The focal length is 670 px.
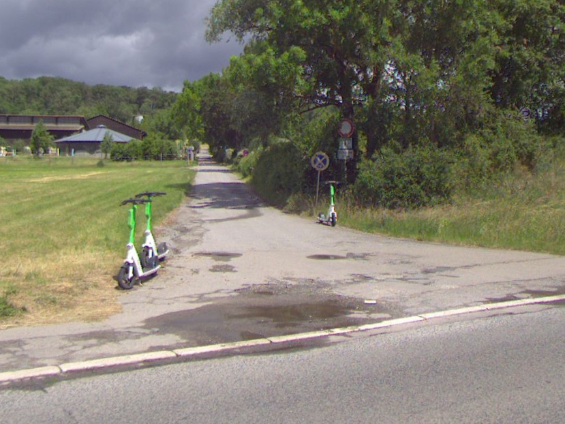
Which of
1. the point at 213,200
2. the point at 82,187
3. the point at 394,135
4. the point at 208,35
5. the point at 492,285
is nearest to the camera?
the point at 492,285

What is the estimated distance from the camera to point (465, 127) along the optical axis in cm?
1977

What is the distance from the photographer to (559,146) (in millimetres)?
19291

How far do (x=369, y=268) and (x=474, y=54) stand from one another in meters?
8.91

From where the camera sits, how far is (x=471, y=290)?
891 centimetres

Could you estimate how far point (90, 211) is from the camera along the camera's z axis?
18953mm

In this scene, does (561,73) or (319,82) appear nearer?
(561,73)

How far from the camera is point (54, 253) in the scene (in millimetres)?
11010

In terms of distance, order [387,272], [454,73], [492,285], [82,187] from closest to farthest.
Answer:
1. [492,285]
2. [387,272]
3. [454,73]
4. [82,187]

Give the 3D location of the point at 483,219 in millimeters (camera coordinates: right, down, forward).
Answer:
(4393, 139, 15187)

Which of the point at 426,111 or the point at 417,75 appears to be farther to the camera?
the point at 426,111

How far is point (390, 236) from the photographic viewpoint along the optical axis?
1452cm

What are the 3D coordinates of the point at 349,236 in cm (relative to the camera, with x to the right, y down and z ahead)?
(141, 48, 1440)

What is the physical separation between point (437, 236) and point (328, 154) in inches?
382

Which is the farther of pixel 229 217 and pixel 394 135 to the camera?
pixel 394 135

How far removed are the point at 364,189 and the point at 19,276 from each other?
11.5 metres

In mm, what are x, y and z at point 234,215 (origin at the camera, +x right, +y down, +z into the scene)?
(-1424, 86, 19475)

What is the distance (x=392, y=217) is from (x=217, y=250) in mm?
5801

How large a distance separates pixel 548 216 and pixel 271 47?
481 inches

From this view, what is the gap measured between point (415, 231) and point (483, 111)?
6304mm

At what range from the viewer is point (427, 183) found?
17585 mm

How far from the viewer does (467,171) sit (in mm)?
18141

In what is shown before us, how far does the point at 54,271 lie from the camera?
30.6 feet
